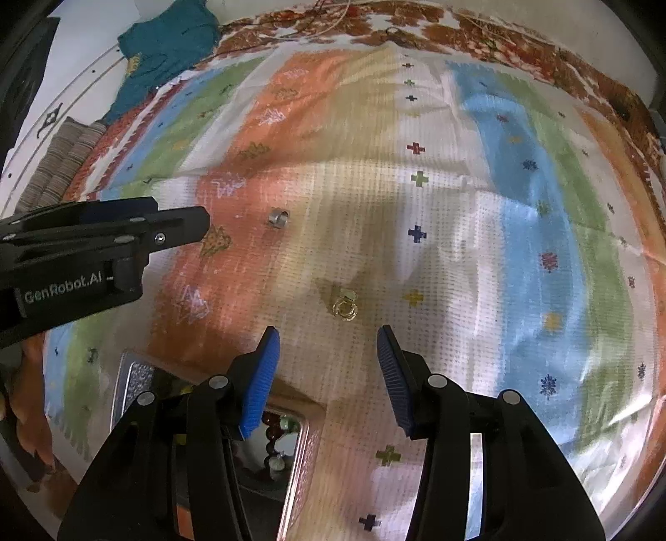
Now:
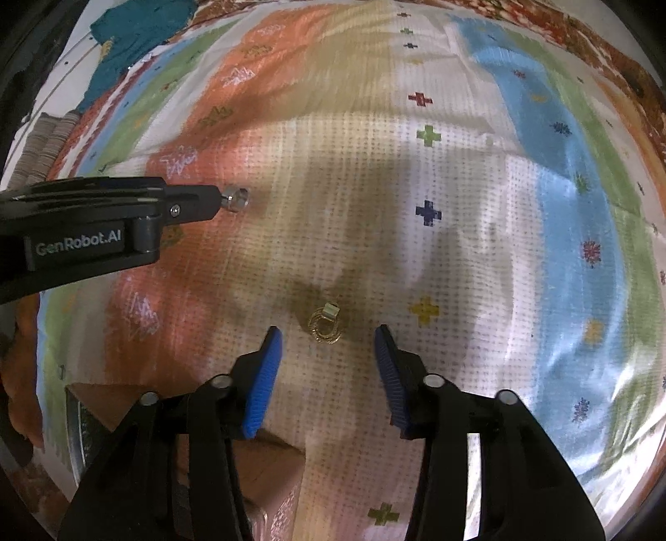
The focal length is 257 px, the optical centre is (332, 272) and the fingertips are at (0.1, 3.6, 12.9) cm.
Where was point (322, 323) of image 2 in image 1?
[343, 306]
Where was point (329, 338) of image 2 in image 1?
[348, 316]
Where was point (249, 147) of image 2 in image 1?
[289, 181]
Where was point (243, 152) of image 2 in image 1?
[283, 184]
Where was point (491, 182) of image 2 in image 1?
[463, 212]
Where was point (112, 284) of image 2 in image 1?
[163, 278]
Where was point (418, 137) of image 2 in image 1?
[412, 180]
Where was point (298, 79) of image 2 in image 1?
[322, 126]
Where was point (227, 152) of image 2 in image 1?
[271, 183]
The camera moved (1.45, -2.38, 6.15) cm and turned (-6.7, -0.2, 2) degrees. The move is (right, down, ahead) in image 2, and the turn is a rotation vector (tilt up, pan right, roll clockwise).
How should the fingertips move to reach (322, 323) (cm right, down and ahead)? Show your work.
Same point in image 1: (343, 306)
Lens distortion: small
Without the rotation = (343, 306) rotated by (6.7, 0.2, -2) degrees = (344, 275)
Disparity in y = 275 - 323 = -48 px
Pixels from centre = 275 - 272 = 3 px
Depth = (focal length * move down - pixels from centre * move ahead) / disparity = (257 * (-2.38) - 3 * 6.15) / (-48) = (-611.66 - 18.45) / (-48) = -630.11 / (-48) = 13.1 cm
Right of the camera = (x - centre x) * depth / focal length = (322 - 332) * 13.1 / 257 = -0.5 cm
Down from the camera = (y - centre y) * depth / focal length = (323 - 272) * 13.1 / 257 = 2.6 cm
Offset = (right, down, depth) - fingertips = (-0.5, 2.6, 13.1) - (0.1, 3.6, 12.9) = (-0.6, -1.0, 0.2) cm
Between the fingers? yes
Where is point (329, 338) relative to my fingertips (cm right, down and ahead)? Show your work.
Same point in image 1: (348, 316)
Lens distortion: small
Without the rotation = (348, 316) rotated by (6.7, 0.2, -2) degrees = (350, 285)
Disparity in y = 285 - 338 = -53 px
Pixels from centre = 285 - 272 = 13 px
Depth = (focal length * move down - pixels from centre * move ahead) / disparity = (257 * (-2.38) - 13 * 6.15) / (-53) = (-611.66 - 79.95) / (-53) = -691.61 / (-53) = 13.0 cm
Right of the camera = (x - centre x) * depth / focal length = (329 - 332) * 13.0 / 257 = -0.2 cm
Down from the camera = (y - centre y) * depth / focal length = (338 - 272) * 13.0 / 257 = 3.3 cm
Offset = (right, down, depth) - fingertips = (-0.2, 3.3, 13.0) - (0.1, 3.6, 12.9) = (-0.3, -0.3, 0.1) cm
Between the fingers? yes
